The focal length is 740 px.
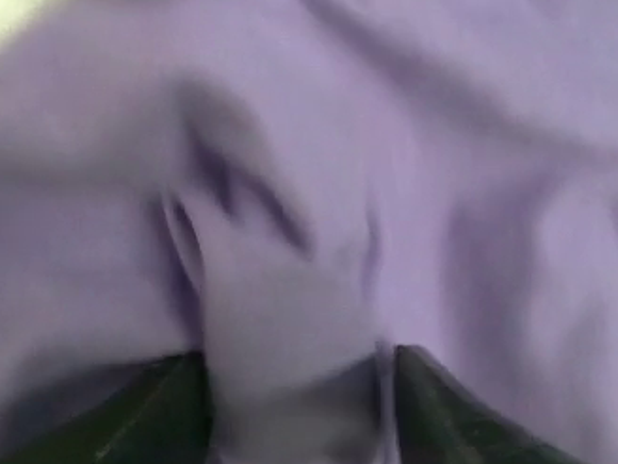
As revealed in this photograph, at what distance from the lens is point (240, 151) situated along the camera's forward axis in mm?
123

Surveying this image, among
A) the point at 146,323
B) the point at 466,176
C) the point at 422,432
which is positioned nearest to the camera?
the point at 422,432

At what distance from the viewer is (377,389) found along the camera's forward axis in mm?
141

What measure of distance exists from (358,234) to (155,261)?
0.037 m

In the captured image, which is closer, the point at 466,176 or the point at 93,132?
the point at 93,132

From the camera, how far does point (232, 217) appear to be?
12.8cm

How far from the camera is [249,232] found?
0.127 meters

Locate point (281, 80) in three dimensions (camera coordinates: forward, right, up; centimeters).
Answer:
(12.6, -0.5, 2.5)

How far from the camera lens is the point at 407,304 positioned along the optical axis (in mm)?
150

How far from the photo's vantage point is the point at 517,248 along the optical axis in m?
0.152

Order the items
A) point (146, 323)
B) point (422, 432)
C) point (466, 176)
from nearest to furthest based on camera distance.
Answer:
point (422, 432) → point (146, 323) → point (466, 176)

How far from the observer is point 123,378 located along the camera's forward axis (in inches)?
5.09

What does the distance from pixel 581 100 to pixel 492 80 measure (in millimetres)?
25

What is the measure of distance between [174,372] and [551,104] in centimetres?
9.2

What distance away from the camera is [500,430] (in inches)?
3.71

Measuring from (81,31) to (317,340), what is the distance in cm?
6.5

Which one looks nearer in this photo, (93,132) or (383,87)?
(93,132)

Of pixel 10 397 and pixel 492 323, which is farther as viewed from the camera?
pixel 492 323

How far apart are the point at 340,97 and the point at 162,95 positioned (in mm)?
33

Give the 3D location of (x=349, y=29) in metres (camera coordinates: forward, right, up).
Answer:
(0.134, 0.007, 0.036)

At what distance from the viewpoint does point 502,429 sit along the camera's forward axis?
0.095 meters

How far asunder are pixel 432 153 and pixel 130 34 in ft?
0.204

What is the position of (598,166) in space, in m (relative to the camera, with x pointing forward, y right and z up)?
(0.158, 0.062, 0.014)
